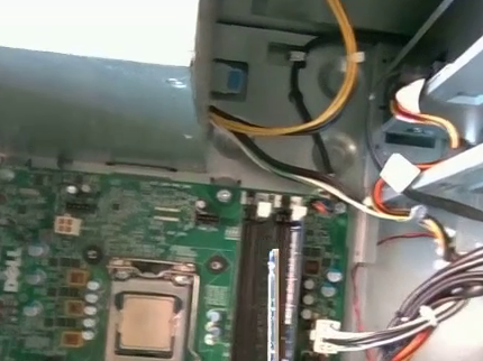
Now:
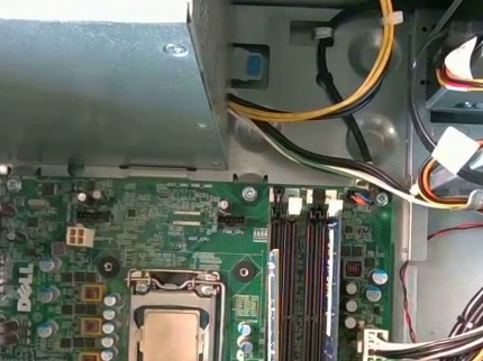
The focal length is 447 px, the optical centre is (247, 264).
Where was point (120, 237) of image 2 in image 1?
[104, 228]
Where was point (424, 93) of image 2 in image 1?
[381, 117]
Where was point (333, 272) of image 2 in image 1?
[294, 269]
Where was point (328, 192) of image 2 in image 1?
[293, 198]
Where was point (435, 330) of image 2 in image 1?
[379, 323]
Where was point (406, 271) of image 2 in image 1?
[357, 272]
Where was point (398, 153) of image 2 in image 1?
[356, 167]
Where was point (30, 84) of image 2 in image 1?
[44, 94]
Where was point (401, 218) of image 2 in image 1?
[356, 225]
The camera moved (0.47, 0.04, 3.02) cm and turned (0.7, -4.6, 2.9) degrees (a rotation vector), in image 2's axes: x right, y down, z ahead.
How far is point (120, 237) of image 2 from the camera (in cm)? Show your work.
Same point in image 1: (104, 228)
Lens distortion: small
Corrected for the turn = (104, 228) rotated by (-0.7, 4.6, -2.9) degrees = (141, 240)
Shift in x = 141 - 120 = 21 px
Pixels from centre = 141 - 247 = -106 px
Depth = (focal length × move right - pixels from centre × move ahead) / shift = (447 × 0.47 - (-106) × 3.02) / 21 = (210.09 - (-320.12)) / 21 = 530.21 / 21 = 25.2 cm
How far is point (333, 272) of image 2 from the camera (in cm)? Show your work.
Same point in image 1: (294, 269)
Lens distortion: small
Corrected for the turn = (294, 269) rotated by (-0.7, 4.6, -2.9) degrees = (331, 271)
Shift in x = 331 - 333 = -2 px, too small to triangulate
Depth ≈ 22.3 cm
